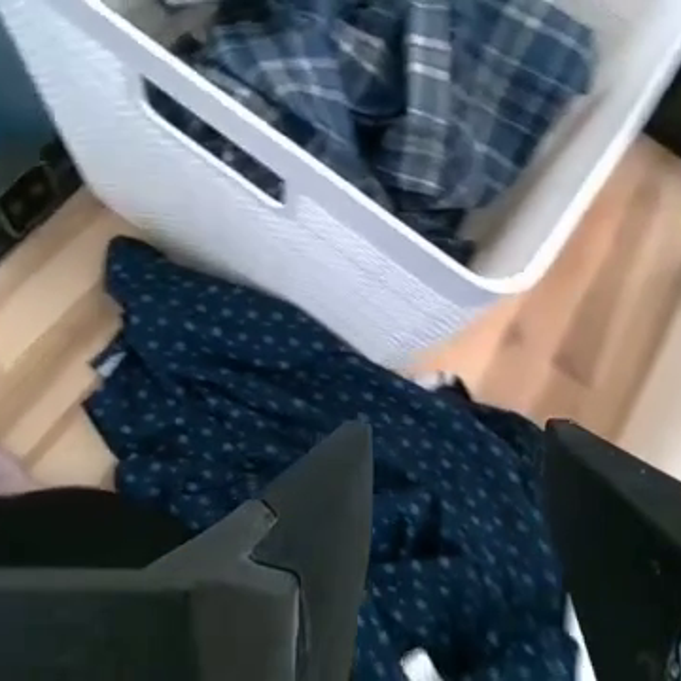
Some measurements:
Does the navy cloth at (233,381) lie on the left-hand or right-hand side of the gripper? left
How far does the arm still need to advance before the fingertips are even with the plaid fabric at (419,87)? In inches, please. 10.8 inches
If we only count the gripper's forward direction, how far is the navy cloth at (233,381) from the fingertips? In inches, please. 9.1 inches
